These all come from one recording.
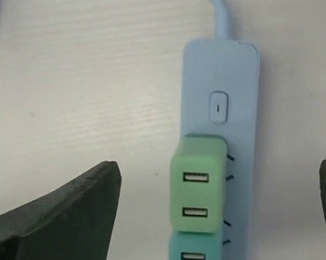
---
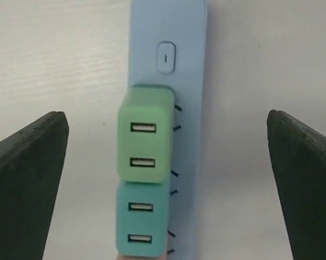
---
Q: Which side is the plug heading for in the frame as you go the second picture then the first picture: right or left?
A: right
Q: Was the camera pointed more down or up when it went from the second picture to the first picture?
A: up
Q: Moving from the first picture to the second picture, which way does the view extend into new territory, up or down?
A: down
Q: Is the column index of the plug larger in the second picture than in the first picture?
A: no
